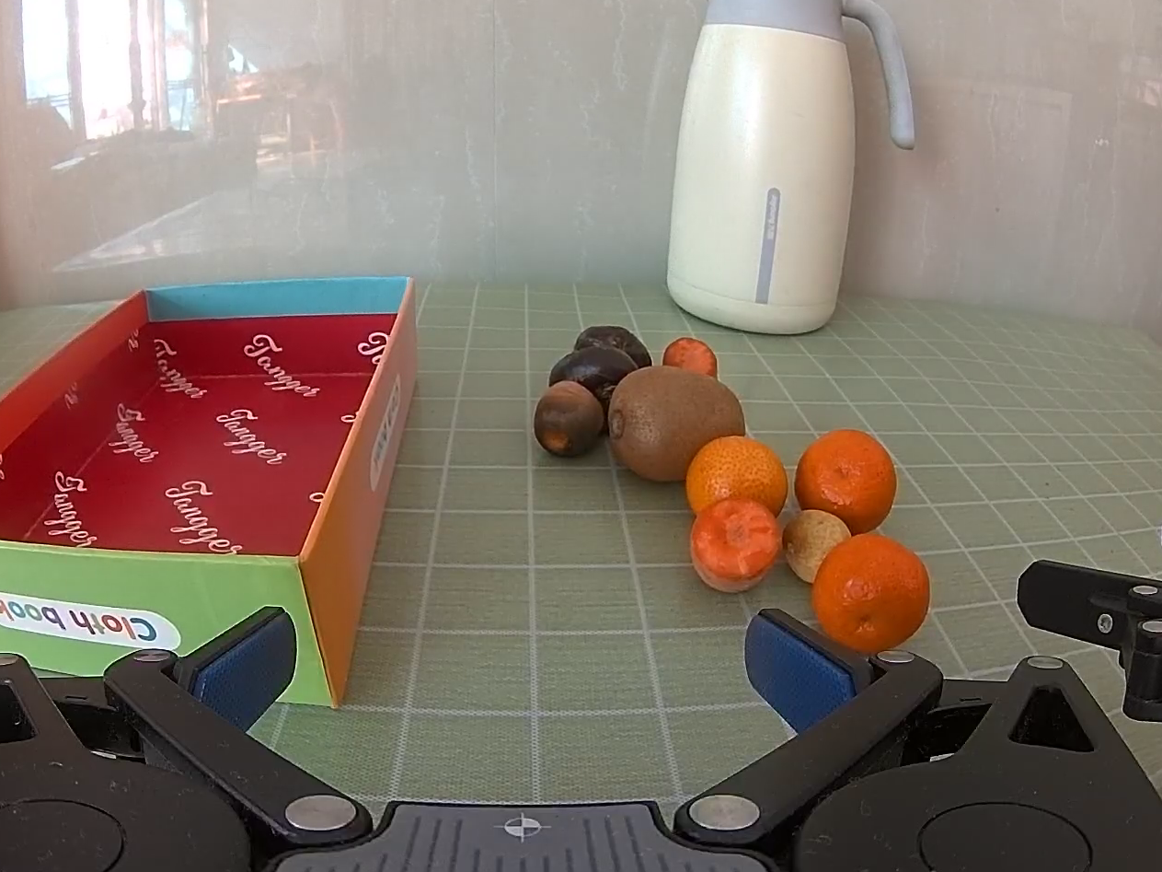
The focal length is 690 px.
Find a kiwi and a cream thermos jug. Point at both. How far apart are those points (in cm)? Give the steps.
Kiwi: at (669, 412), depth ~ 26.6 cm
Cream thermos jug: at (765, 142), depth ~ 38.1 cm
Gap in the image plane ~ 20.0 cm
Depth gap = 38.1 - 26.6 = 11.5 cm
Distance = sqrt(gap in the image plane**2 + depth gap**2) = sqrt(20.0**2 + 11.5**2) = 23.1 cm
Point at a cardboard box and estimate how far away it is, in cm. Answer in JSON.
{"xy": [193, 466], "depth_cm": 28.8}
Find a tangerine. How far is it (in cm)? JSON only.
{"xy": [843, 474], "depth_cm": 23.9}
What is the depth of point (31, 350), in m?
0.423
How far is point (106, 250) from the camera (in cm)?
54.5
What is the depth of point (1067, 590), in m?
0.135
